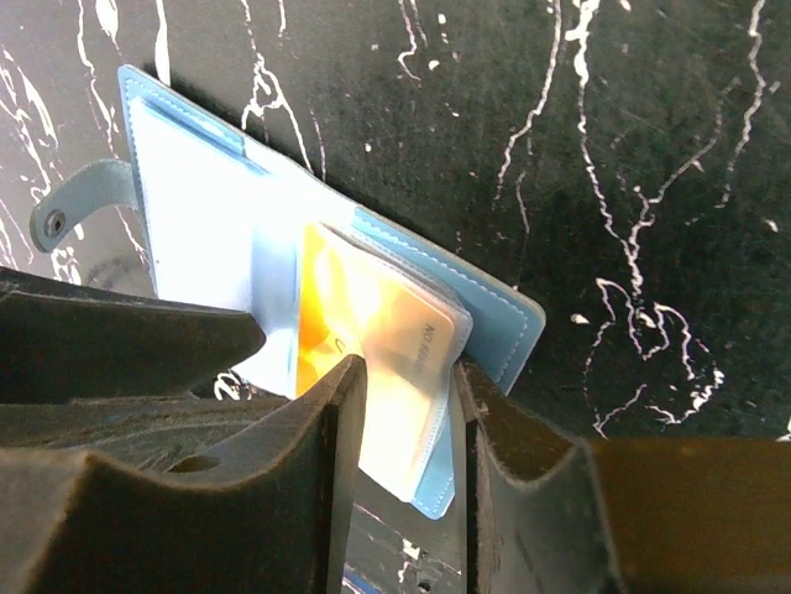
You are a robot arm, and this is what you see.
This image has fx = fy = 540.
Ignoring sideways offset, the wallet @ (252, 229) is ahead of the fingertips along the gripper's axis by 0.048 m.
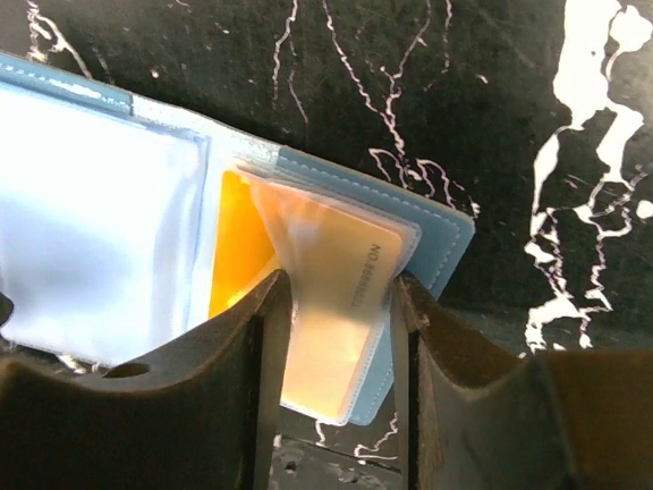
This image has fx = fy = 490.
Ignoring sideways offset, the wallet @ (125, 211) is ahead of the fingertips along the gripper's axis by 0.015 m.
